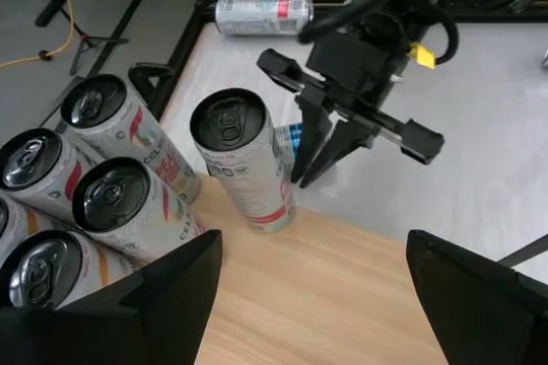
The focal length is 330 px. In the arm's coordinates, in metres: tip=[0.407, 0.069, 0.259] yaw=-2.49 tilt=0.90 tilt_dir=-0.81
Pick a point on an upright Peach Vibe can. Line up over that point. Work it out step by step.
Upright Peach Vibe can: pixel (244, 161)
Going straight down, the gripper lands at: (329, 328)
Offset right in the picture ~ -0.047 m
Offset up in the picture ~ 0.089 m
Picture right, in the arm's axes = (cos(yaw), sin(yaw)) = (cos(-2.49), sin(-2.49)) = (-0.795, -0.606)
Picture up, in the arm's axes = (-sin(yaw), cos(yaw)) = (0.606, -0.795)
Move = offset right * picture right + offset up * picture up = -0.047 * (-0.795, -0.606) + 0.089 * (0.606, -0.795) = (0.091, -0.042) m
Goal = tip + move = (0.407, 0.069) + (0.091, -0.042) = (0.498, 0.027) m
Distance to move = sqrt(0.091**2 + (-0.042)**2) = 0.100 m
Lined up before the move (within 0.02 m)? 0.100 >= 0.02, so no
